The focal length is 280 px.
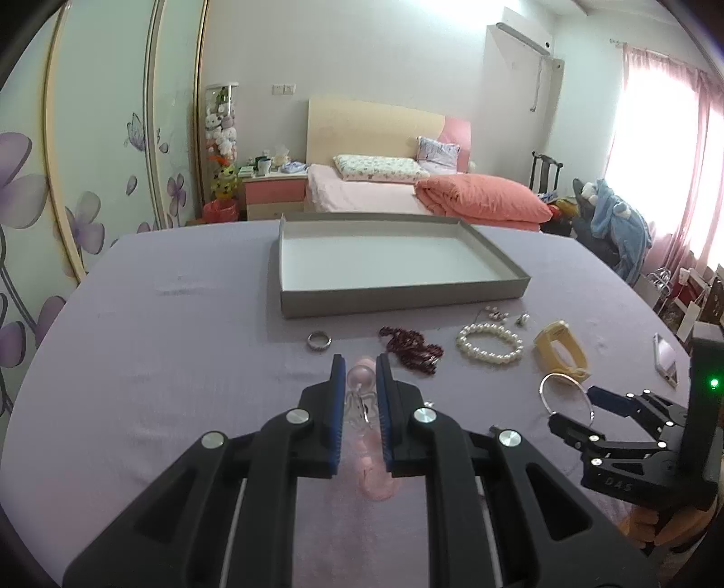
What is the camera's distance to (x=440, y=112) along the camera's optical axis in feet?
6.701

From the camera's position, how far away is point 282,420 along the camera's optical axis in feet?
0.229

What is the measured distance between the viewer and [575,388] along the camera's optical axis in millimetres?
229

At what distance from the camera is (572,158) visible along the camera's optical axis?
2.059 meters

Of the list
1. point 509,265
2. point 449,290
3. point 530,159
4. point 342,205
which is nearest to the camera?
point 449,290

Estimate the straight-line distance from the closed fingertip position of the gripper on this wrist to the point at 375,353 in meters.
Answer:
0.126

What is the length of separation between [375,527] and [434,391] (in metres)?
0.127

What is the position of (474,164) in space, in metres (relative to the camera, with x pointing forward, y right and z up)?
(2.398, 1.135, 1.308)

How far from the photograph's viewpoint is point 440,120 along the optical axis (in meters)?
2.037

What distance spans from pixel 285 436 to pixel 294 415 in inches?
0.40

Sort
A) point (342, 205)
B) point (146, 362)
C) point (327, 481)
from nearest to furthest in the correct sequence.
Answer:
1. point (327, 481)
2. point (146, 362)
3. point (342, 205)

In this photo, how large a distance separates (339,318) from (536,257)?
17.50 inches

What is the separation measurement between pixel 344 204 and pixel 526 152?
2.510 meters

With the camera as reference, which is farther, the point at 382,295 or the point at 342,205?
the point at 342,205

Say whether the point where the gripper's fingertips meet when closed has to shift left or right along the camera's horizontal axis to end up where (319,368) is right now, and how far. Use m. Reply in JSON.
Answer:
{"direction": "left", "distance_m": 0.036}

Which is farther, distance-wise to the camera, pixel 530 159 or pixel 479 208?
pixel 530 159

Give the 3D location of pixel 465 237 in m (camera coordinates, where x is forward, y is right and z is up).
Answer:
(0.477, 0.191, 0.106)

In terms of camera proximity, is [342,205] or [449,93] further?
[449,93]

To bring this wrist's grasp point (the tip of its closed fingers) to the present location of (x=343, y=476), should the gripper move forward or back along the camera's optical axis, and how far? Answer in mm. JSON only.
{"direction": "forward", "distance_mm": 30}

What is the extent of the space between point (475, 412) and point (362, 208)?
131.0 cm

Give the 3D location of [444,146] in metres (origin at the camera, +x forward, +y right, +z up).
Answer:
(2.096, 0.727, 1.290)

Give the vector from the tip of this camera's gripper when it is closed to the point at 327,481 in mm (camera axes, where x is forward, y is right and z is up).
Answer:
(26, -22, -91)

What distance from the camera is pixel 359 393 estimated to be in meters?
0.120

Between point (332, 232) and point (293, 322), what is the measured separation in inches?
8.06

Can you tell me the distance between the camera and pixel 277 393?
20.8 centimetres

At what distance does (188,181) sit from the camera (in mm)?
1592

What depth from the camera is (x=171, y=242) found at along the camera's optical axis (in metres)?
0.385
